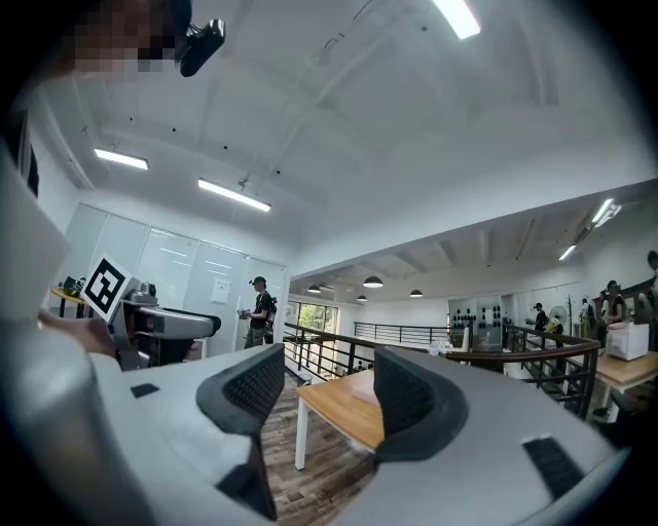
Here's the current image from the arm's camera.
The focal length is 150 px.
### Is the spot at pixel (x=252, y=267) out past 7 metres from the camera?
Nope.

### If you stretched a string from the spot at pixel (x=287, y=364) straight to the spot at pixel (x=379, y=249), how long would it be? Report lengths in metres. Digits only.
2.99

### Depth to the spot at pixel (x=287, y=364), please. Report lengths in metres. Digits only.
3.02

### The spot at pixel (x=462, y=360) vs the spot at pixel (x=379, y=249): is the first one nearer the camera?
Yep.

